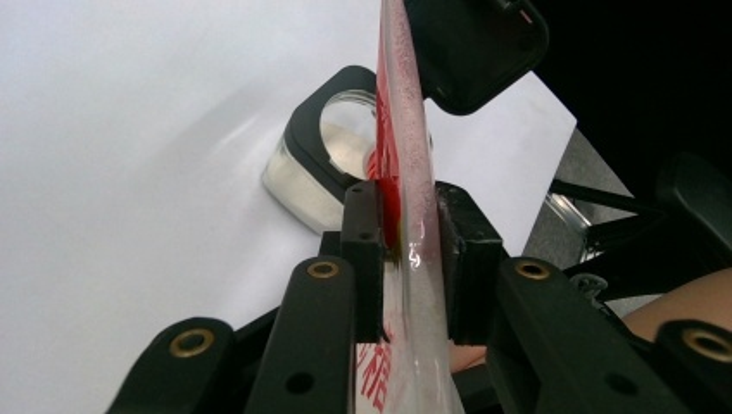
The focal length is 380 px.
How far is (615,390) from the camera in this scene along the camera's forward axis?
4.9 cm

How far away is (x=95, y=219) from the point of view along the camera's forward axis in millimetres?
213

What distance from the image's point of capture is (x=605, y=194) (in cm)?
122.8

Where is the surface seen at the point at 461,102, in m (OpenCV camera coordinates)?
(0.057, -0.060, 0.218)

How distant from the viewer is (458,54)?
20.1 cm

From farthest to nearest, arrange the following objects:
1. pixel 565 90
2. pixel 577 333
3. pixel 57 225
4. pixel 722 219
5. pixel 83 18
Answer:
pixel 565 90
pixel 722 219
pixel 83 18
pixel 57 225
pixel 577 333

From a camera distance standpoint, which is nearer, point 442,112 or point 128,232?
point 128,232

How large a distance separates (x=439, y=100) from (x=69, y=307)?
0.236m

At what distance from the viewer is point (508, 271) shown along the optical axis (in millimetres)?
74

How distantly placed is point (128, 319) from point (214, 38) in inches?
7.86

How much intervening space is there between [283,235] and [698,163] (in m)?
0.393

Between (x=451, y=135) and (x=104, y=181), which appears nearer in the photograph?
(x=104, y=181)

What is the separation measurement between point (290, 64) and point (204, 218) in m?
0.140

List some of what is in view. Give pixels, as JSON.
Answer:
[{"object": "pouch", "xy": [406, 173]}]

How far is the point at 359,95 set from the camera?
0.729ft

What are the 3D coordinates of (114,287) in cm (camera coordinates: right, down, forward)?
(-14.0, 4.6, 20.9)

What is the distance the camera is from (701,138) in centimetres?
98.5

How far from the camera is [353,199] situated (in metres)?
0.103
